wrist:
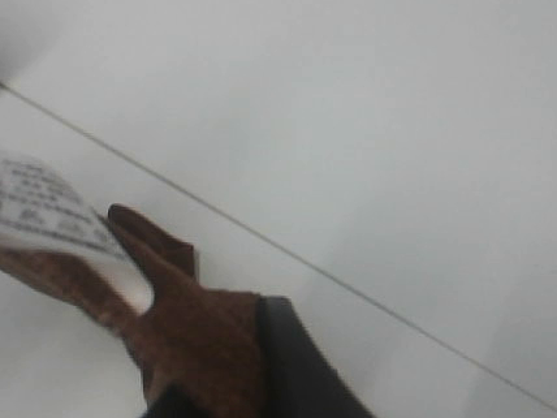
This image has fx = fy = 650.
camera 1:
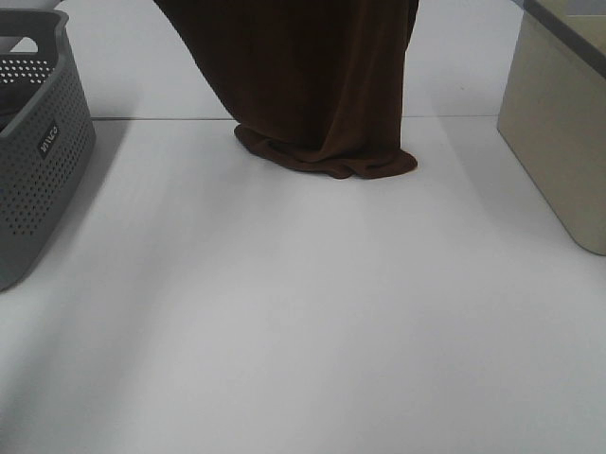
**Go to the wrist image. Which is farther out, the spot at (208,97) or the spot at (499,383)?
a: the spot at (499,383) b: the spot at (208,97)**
b

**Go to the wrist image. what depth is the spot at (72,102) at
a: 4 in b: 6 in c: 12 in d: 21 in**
d

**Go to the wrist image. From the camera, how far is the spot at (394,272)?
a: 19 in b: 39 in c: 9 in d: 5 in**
a

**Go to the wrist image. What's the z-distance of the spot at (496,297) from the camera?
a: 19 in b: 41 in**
a

